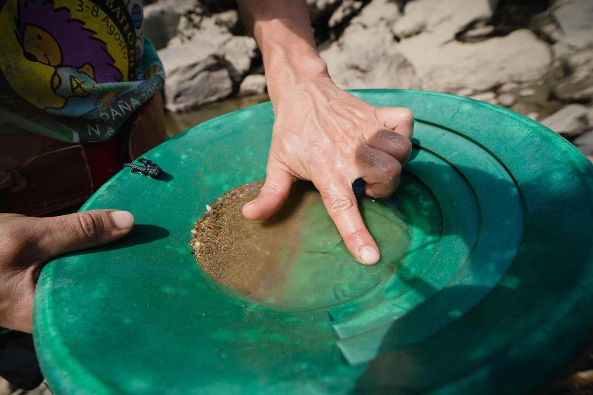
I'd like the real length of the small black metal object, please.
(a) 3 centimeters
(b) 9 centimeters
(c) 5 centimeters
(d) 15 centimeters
(a) 3 centimeters
